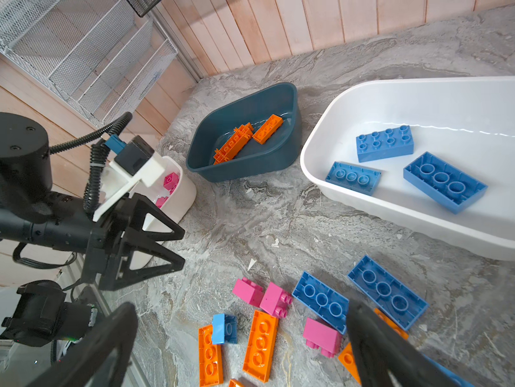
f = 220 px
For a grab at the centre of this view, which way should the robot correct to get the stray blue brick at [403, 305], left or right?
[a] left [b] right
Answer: b
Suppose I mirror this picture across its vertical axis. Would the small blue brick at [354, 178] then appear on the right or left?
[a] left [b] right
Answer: a
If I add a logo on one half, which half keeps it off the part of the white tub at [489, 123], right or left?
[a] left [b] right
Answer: a
